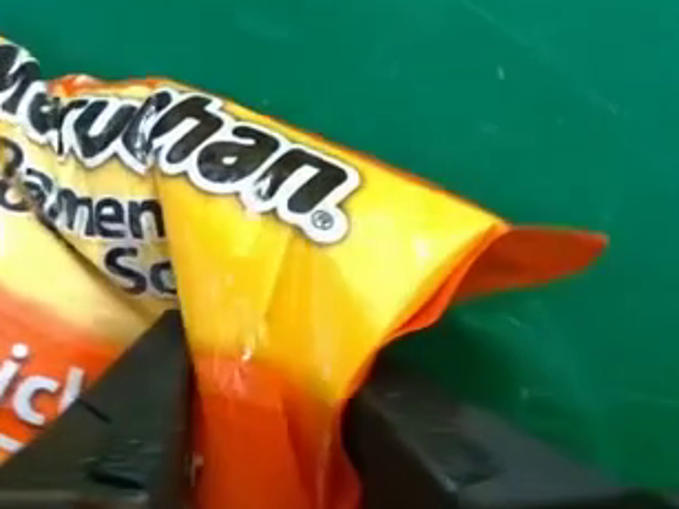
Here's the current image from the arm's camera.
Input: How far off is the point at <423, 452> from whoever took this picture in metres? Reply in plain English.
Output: Relative to the camera, the point at <423, 452> sits at a depth of 0.070 m.
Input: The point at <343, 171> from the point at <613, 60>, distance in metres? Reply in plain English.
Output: Taking depth into account, the point at <343, 171> and the point at <613, 60> are 0.051 m apart.
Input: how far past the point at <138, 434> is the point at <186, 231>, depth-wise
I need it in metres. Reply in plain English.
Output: Depth-wise, the point at <186, 231> exceeds the point at <138, 434> by 0.023 m.
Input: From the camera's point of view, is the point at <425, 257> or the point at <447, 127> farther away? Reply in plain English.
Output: Between the point at <447, 127> and the point at <425, 257>, the more distant from the lens is the point at <447, 127>.
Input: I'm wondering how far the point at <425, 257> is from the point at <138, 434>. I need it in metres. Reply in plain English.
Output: The estimated distance from the point at <425, 257> to the point at <138, 434> is 0.038 m.
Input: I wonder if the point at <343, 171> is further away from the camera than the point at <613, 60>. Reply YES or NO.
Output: NO.
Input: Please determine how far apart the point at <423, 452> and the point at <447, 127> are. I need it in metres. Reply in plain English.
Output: The direct distance between the point at <423, 452> and the point at <447, 127> works out to 0.066 m.
